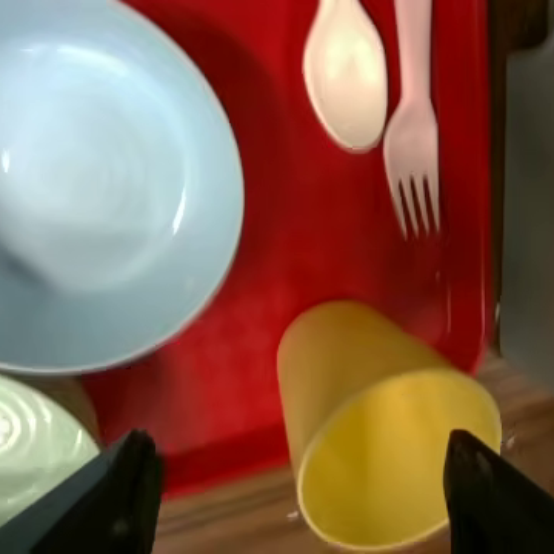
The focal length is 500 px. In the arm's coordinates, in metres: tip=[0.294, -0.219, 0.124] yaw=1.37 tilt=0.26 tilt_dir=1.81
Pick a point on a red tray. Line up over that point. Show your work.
Red tray: pixel (290, 231)
Going straight down, the gripper lands at: (232, 255)
Offset right in the picture ≈ 0.025 m
Offset up in the picture ≈ 0.010 m
Picture right, in the arm's axes = (cos(yaw), sin(yaw)) = (cos(1.37), sin(1.37)) = (0.199, 0.980)
Picture up, in the arm's axes = (-sin(yaw), cos(yaw)) = (-0.980, 0.199)
Move = offset right × picture right + offset up × picture up = 0.025 × (0.199, 0.980) + 0.010 × (-0.980, 0.199) = (-0.005, 0.026) m
Target = tip + move = (0.294, -0.219) + (-0.005, 0.026) = (0.289, -0.193) m
Distance to move = √((-0.005)² + 0.026²) = 0.026 m
Already lined up (within 0.02 m)? 0.026 ≥ 0.02, so no
